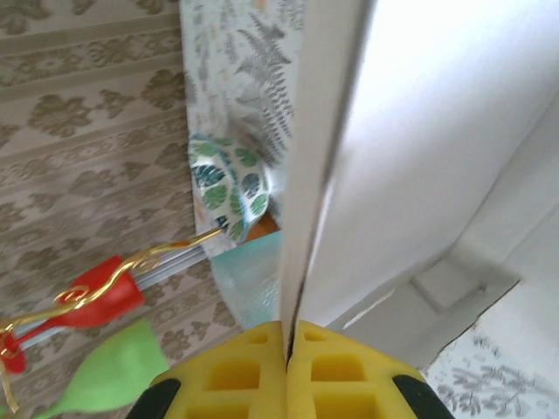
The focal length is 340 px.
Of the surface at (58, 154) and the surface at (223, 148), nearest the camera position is the surface at (223, 148).
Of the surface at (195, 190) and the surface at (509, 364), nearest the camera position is the surface at (509, 364).
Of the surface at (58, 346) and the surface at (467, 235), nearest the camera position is the surface at (467, 235).
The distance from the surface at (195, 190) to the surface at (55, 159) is 254mm.
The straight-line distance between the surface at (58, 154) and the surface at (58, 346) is 503mm.
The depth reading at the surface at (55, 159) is 461mm.
